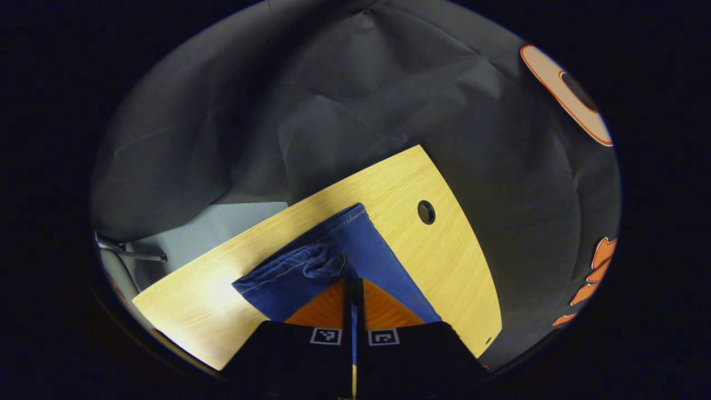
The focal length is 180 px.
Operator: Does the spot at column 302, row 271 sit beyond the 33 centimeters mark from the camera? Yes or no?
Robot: no
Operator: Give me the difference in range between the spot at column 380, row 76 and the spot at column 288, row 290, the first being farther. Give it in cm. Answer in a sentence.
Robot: The depth gap between the spot at column 288, row 290 and the farther spot at column 380, row 76 is 13.6 centimeters.
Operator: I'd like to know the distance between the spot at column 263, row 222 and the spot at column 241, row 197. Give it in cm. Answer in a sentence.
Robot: The segment joining the spot at column 263, row 222 and the spot at column 241, row 197 has a length of 78.2 centimeters.
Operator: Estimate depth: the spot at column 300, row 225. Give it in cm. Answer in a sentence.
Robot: In camera coordinates, the spot at column 300, row 225 has a depth of 24.8 centimeters.
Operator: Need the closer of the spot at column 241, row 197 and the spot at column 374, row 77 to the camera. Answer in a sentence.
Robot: The nearer to the camera, of the spot at column 241, row 197 and the spot at column 374, row 77, is the spot at column 374, row 77.
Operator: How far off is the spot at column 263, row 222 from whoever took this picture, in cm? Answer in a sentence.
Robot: The camera sees the spot at column 263, row 222 at a depth of 22.4 centimeters.
